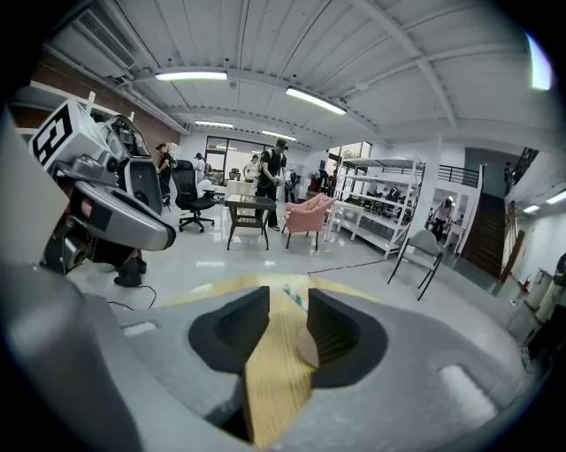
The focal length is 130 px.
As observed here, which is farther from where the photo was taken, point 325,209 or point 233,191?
point 233,191

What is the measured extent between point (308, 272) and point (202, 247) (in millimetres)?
1446

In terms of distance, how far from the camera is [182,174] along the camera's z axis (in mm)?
1933

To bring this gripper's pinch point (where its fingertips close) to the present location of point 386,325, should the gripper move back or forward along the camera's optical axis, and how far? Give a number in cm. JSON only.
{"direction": "back", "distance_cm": 6.4}

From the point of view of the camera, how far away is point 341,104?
2.188 metres

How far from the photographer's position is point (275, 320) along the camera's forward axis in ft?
0.741

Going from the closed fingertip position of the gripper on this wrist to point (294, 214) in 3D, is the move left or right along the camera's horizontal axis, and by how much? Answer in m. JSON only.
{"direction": "right", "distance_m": 0.138}

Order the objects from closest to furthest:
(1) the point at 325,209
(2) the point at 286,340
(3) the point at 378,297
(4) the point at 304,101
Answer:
1. (2) the point at 286,340
2. (3) the point at 378,297
3. (1) the point at 325,209
4. (4) the point at 304,101

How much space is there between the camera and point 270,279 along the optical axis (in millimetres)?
342

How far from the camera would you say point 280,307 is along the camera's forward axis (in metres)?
0.260

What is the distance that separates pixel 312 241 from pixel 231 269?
155.3 centimetres

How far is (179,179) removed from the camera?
1888 mm

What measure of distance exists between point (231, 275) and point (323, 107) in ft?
12.661

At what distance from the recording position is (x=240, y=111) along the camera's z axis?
327.8cm

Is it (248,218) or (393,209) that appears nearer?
(248,218)

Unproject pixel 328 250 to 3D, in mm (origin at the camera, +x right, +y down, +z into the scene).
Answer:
(737, 464, 2226)

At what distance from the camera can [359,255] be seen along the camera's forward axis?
7.153 feet

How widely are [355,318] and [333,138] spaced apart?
564.0 cm

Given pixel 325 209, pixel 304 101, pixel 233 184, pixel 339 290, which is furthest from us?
pixel 233 184

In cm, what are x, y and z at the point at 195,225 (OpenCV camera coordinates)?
(-169.6, 4.0, 225.2)

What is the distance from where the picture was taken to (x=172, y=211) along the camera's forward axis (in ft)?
8.952

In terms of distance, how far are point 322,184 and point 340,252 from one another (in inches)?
183.50

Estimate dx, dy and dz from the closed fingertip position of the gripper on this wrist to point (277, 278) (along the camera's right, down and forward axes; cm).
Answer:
(-1.6, 9.8, 24.3)

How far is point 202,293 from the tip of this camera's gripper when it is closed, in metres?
0.251

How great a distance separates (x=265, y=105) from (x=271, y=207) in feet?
10.469

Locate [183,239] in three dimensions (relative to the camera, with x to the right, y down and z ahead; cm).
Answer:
(-154.5, 24.6, 173.2)

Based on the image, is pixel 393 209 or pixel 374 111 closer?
pixel 374 111
